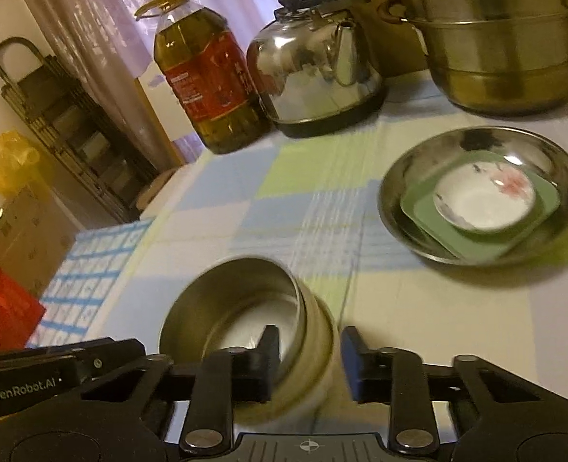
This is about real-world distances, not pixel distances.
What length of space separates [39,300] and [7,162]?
2.665 feet

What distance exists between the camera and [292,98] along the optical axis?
583 mm

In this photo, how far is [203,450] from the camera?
52mm

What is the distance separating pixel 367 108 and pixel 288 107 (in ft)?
0.442

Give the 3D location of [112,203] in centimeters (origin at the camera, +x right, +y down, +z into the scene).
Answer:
(-111.1, -18.8, 213.9)

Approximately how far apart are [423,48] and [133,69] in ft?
5.944

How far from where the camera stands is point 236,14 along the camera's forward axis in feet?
4.826

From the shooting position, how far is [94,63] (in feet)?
6.014

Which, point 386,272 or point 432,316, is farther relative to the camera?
point 386,272

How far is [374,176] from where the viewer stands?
45.9cm

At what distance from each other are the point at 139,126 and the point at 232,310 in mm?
2194

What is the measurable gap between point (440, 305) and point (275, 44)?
0.484 meters

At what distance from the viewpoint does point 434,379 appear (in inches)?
3.14

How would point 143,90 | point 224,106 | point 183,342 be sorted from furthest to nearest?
point 143,90 → point 224,106 → point 183,342

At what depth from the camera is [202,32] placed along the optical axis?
55.8 centimetres

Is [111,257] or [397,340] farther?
[111,257]

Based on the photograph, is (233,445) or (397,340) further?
(397,340)

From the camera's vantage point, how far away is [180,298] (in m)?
0.269

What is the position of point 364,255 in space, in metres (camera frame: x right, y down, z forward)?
(0.083, 0.025, 0.367)

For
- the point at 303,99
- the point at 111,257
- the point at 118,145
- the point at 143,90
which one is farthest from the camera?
the point at 118,145

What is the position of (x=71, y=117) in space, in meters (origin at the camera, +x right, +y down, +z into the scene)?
(-1.413, -0.757, 1.985)

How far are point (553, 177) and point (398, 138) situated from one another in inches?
9.86

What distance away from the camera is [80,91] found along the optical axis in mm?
2014
